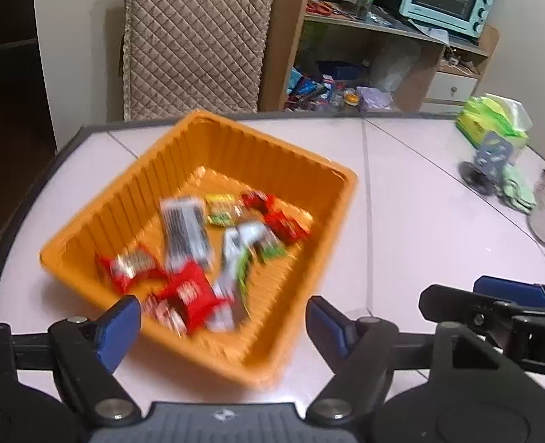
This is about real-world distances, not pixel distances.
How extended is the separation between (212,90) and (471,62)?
40.29 inches

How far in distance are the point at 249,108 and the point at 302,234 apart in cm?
87.5

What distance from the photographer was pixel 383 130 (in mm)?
641

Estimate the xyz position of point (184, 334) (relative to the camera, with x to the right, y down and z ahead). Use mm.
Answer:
(-75, 98, 305)

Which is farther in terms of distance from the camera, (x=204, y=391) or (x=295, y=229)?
(x=295, y=229)

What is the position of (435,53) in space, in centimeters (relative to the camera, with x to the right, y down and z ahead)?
(59.9, -58.5, 114.1)

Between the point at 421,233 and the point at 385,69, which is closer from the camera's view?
the point at 421,233

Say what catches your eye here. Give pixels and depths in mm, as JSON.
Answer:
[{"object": "orange tray", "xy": [113, 190], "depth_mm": 330}, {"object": "pale desk", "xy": [407, 215], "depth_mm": 498}]

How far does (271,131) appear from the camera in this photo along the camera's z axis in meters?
0.559

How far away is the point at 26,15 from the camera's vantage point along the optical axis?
1.891 meters

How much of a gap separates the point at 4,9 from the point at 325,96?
235.8cm

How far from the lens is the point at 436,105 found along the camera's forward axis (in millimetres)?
1321

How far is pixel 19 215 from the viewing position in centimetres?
35.8

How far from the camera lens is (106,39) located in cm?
109.1

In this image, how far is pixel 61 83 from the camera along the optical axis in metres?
1.150

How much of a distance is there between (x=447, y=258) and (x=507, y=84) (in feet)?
3.832

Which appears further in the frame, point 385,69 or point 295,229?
point 385,69

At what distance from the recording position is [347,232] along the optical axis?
451mm
